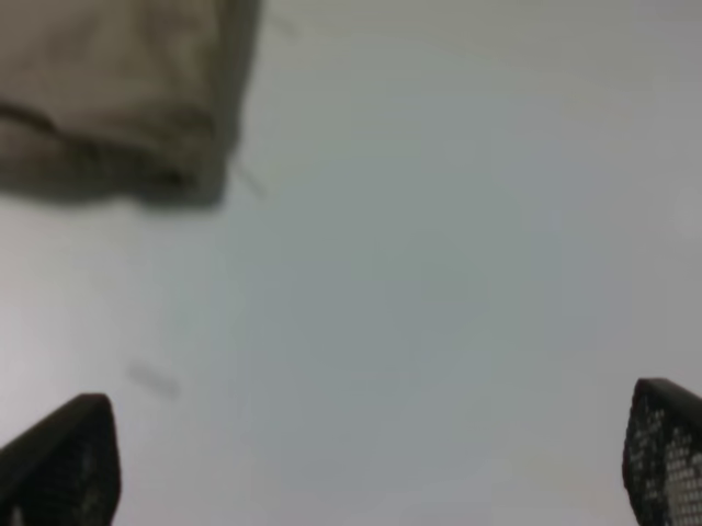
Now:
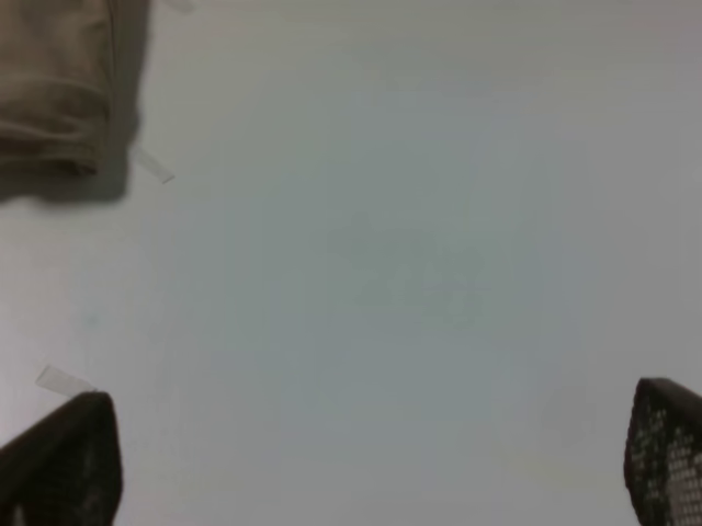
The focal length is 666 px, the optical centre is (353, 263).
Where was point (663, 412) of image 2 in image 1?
on the gripper
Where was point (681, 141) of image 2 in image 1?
out of view
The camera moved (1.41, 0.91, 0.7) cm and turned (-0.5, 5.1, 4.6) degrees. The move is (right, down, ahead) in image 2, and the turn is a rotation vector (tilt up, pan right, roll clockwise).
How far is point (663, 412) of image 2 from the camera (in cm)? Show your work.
Match in image 1: it moves with the camera, so can't triangulate
Depth by eye ≈ 10.4 cm
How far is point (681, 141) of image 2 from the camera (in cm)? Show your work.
Match in image 1: out of view, so can't triangulate
Depth by eye ≈ 46.2 cm
